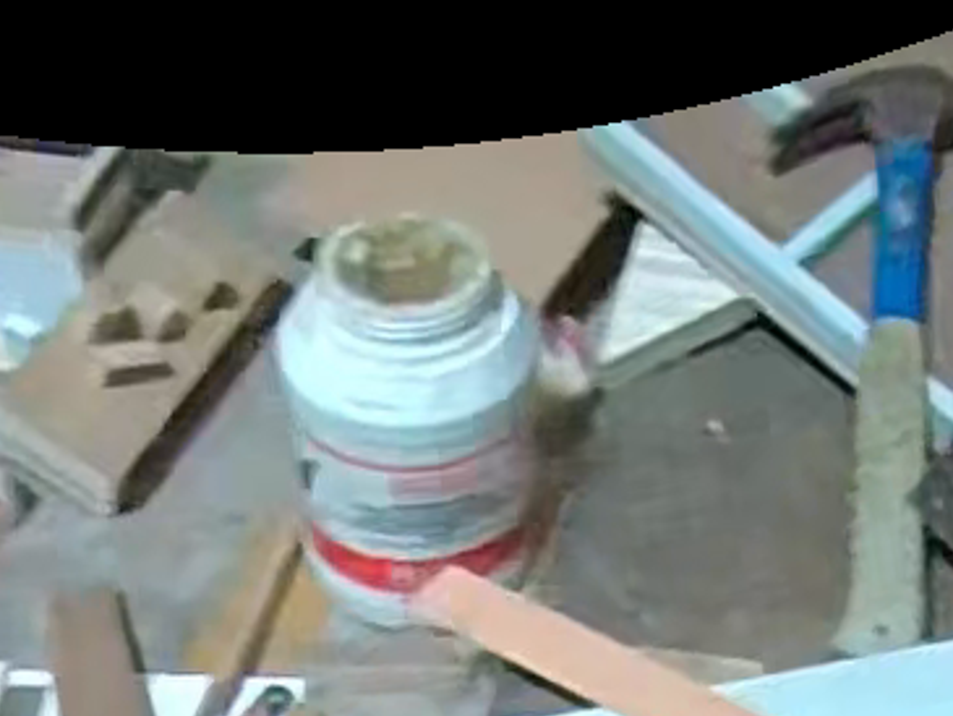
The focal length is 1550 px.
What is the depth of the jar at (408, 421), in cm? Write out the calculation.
Edge pixels: (344, 227), (406, 623)
Real size ~ 15.3 cm
Size in pixels = sqrt((406 - 344)**2 + (623 - 227)**2) = 401 px
Depth = focal length * real size / size in pixels = 1550 * 15.3 / 401 = 59.1 cm
